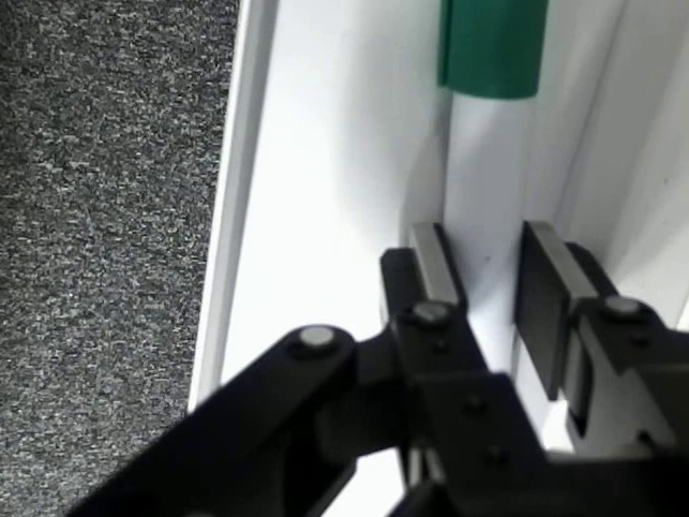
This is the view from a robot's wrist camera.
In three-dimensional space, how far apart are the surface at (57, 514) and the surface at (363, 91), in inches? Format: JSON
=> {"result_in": 38.0}
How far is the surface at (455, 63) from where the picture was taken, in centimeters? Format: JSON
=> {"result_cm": 14.7}
